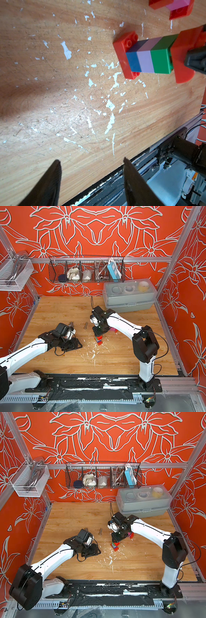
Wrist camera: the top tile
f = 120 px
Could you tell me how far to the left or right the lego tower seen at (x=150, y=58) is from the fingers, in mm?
78 mm right.
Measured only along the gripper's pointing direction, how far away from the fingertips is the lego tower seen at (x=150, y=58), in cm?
9.3 cm.
